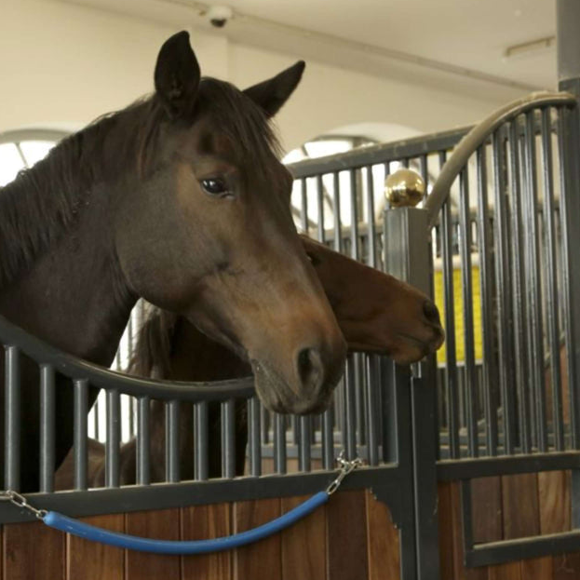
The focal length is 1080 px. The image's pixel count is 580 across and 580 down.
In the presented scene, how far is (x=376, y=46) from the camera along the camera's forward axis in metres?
7.13

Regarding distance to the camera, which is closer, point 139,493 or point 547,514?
point 139,493

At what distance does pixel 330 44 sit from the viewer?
687 cm

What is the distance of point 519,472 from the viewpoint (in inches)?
79.9

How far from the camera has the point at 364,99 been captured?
740 centimetres

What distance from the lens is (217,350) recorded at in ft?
5.91

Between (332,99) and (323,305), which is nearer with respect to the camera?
(323,305)

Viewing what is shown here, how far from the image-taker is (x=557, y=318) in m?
2.20

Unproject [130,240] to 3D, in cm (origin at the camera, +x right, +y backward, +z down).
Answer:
(-20, -136, -6)

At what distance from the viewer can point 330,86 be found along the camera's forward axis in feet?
23.4

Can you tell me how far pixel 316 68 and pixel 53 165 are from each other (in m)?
5.80

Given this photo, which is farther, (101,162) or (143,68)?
(143,68)

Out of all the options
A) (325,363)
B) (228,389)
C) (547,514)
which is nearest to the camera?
(325,363)

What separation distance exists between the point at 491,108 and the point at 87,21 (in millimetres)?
3769

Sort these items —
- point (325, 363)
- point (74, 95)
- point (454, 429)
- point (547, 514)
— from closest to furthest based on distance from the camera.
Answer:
point (325, 363) → point (454, 429) → point (547, 514) → point (74, 95)

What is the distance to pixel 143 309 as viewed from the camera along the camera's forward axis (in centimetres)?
223

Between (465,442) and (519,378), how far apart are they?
1.80 ft

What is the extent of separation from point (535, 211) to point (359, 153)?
0.50 meters

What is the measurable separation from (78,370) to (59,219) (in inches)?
8.6

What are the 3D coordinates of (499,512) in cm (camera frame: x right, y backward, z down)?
(50, -264, 54)

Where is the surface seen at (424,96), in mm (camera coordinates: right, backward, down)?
(969, -7939, -1405)

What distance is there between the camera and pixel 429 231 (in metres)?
1.90

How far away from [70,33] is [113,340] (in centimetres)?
468
